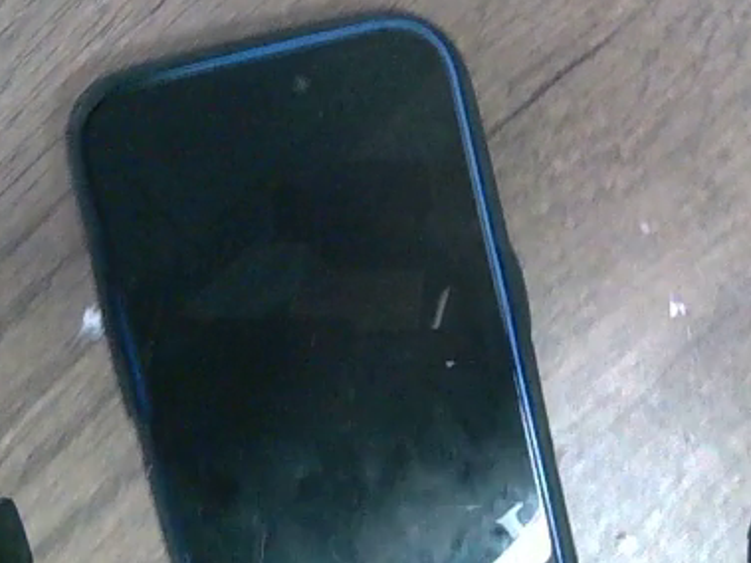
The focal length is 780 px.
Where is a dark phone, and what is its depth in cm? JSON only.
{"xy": [310, 288], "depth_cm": 14.5}
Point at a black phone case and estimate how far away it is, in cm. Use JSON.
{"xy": [508, 272], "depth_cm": 14.7}
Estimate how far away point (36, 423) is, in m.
0.155
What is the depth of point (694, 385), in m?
0.162
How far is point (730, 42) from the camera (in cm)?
15.9
